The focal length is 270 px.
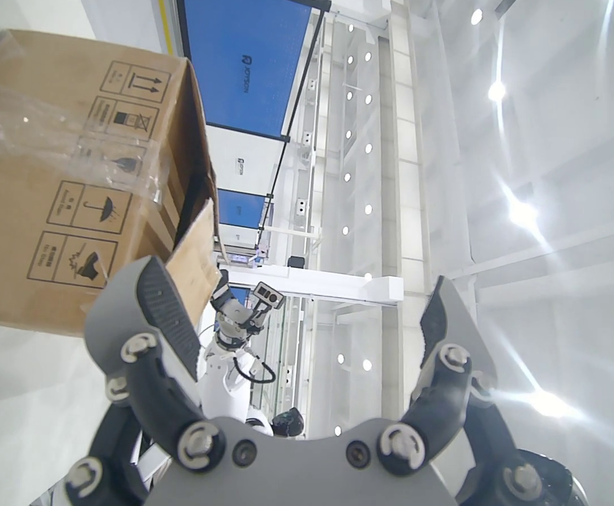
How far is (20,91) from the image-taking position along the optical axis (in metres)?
0.188

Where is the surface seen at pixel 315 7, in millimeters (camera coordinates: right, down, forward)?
(57, -1756, 1914)

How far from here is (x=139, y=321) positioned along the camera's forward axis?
8.1 centimetres

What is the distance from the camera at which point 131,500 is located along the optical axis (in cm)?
6.2

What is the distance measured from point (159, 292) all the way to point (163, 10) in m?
2.642

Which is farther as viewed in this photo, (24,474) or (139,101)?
(24,474)

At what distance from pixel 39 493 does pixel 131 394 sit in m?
0.505

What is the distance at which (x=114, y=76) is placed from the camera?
0.208 meters

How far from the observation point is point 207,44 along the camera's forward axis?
7.206 ft

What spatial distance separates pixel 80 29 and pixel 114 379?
0.439m

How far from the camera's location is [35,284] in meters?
0.158

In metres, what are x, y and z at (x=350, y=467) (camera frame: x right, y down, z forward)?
(0.010, 0.048, 0.057)

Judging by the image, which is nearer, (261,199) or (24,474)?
(24,474)

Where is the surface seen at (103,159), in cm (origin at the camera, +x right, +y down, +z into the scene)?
(-14.6, -6.7, 18.7)

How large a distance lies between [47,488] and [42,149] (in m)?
0.481

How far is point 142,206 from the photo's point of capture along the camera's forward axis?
0.612ft

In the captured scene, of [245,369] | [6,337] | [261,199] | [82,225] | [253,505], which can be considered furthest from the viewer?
[261,199]

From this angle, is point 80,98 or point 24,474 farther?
point 24,474

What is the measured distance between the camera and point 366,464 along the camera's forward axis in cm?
5.9

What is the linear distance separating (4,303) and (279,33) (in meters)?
2.614

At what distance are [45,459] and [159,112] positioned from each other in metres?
0.492

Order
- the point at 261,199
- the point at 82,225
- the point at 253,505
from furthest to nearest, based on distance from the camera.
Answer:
the point at 261,199
the point at 82,225
the point at 253,505

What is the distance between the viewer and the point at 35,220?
0.167 metres
